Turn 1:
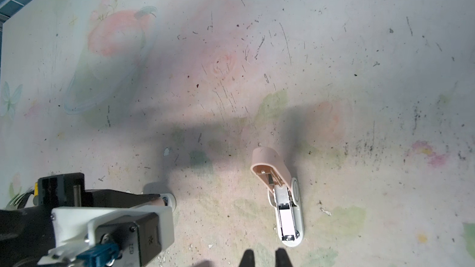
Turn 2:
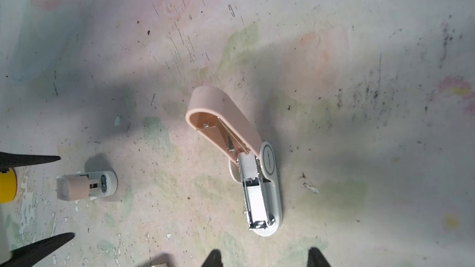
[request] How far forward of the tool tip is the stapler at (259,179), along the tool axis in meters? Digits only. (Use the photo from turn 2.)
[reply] 0.059
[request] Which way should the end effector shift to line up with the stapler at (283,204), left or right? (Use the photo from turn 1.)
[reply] right
